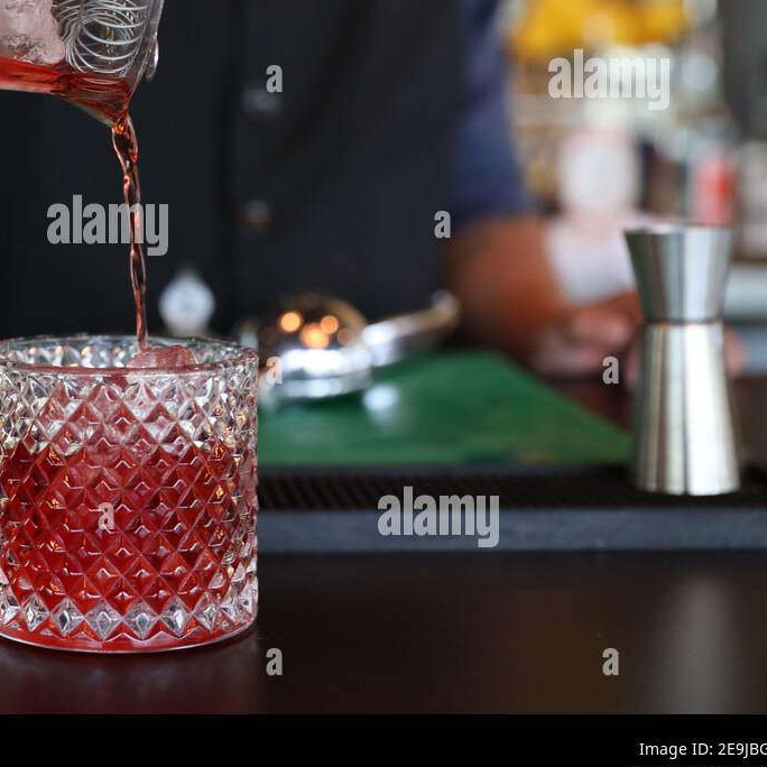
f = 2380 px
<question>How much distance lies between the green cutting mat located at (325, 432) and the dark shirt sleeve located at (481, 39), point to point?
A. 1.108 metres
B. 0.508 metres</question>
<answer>B</answer>
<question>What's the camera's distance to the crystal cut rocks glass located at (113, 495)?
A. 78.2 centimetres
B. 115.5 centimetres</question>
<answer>A</answer>
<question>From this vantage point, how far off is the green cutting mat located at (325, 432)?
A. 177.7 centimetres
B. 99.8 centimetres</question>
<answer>B</answer>
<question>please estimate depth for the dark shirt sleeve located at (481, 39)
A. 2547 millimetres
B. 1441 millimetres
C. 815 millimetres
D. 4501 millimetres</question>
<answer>B</answer>
